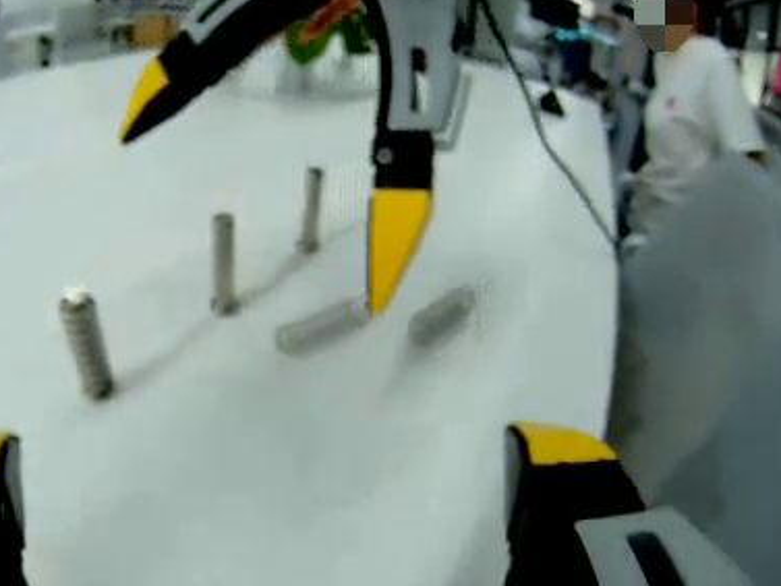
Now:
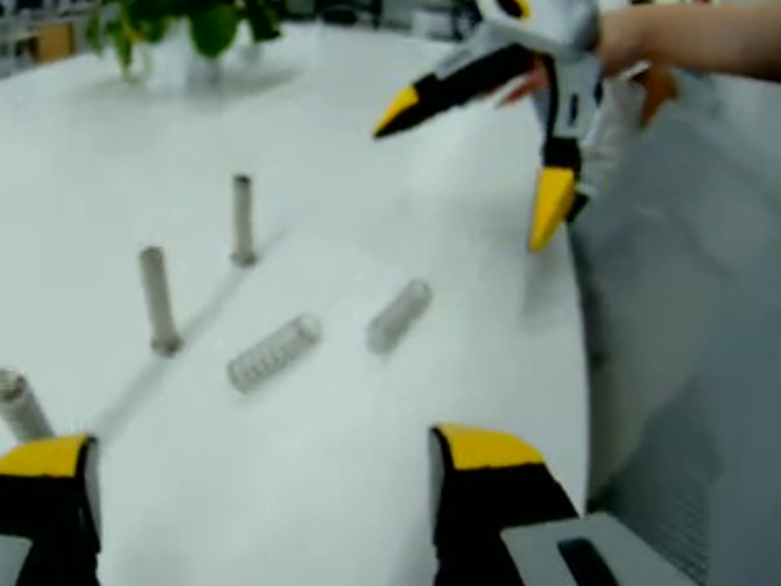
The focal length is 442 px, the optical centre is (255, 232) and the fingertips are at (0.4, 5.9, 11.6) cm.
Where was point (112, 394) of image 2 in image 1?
[167, 340]
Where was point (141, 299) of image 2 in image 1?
[208, 257]
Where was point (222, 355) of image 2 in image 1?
[274, 322]
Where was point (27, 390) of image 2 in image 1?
[94, 310]
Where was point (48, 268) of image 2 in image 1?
[123, 226]
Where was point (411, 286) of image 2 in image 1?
[457, 291]
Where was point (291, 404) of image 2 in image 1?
[332, 376]
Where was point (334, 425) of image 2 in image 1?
[366, 399]
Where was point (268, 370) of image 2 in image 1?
[313, 342]
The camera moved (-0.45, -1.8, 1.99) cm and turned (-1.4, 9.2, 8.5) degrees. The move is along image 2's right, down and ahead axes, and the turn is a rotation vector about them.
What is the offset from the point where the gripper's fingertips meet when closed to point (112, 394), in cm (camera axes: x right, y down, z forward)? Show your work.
Same point in image 1: (167, 340)
Lens distortion: too large to triangulate
Estimated depth ~ 19.0 cm
Right of the camera ~ -6.7 cm
Down from the camera ~ 7.6 cm
From the fingertips = (right, down, depth) - fingertips = (-6.7, 7.6, 19.0) - (0.4, 5.9, 11.6) = (-7.1, 1.7, 7.4) cm
Between the fingers? no
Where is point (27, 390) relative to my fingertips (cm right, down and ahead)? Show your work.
Same point in image 1: (94, 310)
Lens distortion: too large to triangulate
Estimated depth ~ 13.1 cm
Right of the camera ~ -7.9 cm
Down from the camera ~ 5.5 cm
From the fingertips = (right, down, depth) - fingertips = (-7.9, 5.5, 13.1) - (0.4, 5.9, 11.6) = (-8.3, -0.4, 1.5) cm
Between the fingers? no
